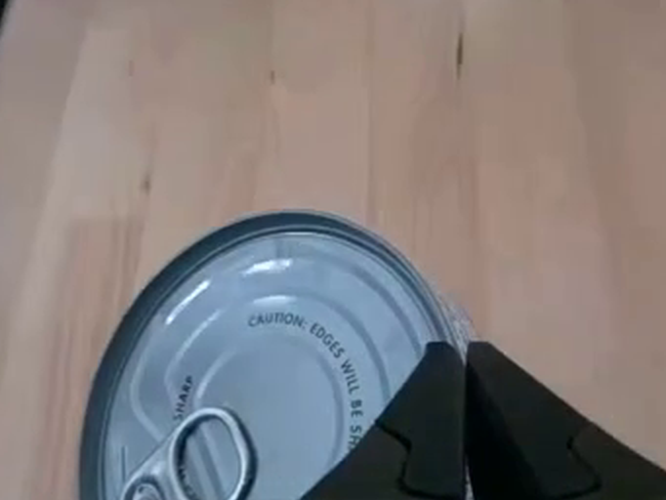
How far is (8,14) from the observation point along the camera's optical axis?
343 mm

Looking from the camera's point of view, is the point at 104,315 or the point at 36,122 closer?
the point at 104,315

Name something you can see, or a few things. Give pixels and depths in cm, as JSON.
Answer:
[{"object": "flat tin can", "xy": [264, 381], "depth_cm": 13.0}]

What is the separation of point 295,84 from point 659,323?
0.186 metres

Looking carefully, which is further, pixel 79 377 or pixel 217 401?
pixel 79 377

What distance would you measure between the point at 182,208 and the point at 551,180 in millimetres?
154

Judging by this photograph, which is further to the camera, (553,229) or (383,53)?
(383,53)

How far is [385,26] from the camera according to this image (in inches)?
11.93

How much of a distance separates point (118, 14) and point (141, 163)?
0.093 metres

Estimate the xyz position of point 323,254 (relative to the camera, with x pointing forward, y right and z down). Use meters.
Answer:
(0.135, -0.002, 0.001)

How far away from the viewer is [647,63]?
272 millimetres

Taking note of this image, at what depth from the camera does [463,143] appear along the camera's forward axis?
268mm

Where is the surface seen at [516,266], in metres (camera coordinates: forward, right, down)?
(0.240, 0.072, 0.006)

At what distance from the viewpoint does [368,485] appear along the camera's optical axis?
6.0 cm

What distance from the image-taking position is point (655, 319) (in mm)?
223

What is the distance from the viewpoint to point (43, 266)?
0.273m

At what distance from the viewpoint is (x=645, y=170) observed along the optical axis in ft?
0.818

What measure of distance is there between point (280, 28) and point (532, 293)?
0.177m
